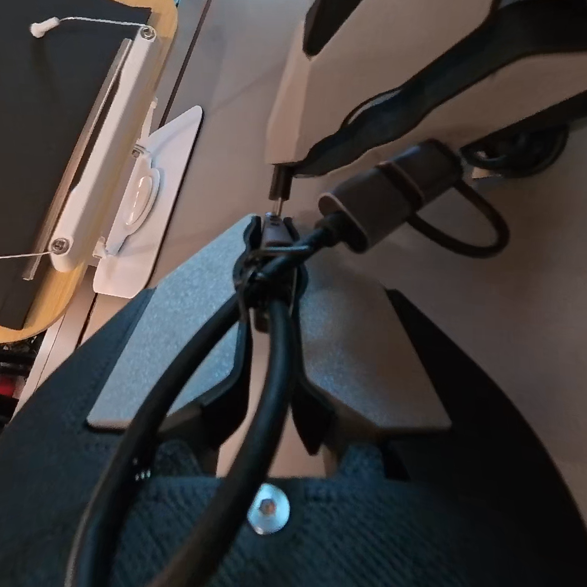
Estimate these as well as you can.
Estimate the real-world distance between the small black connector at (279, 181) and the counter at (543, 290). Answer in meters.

Straight line: 0.101 m.

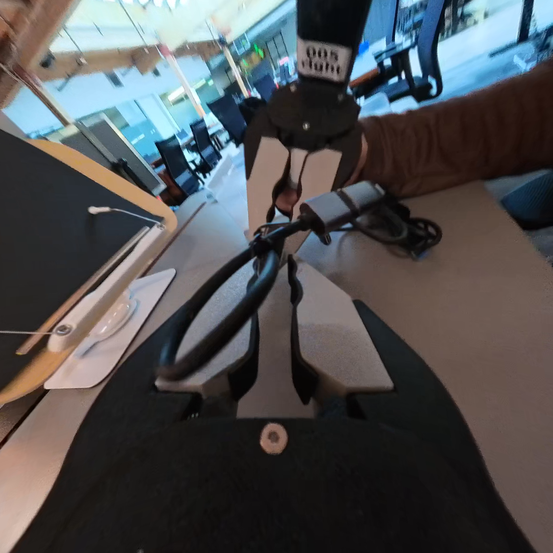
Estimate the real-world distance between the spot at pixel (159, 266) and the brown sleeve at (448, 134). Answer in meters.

Straight line: 0.530 m.

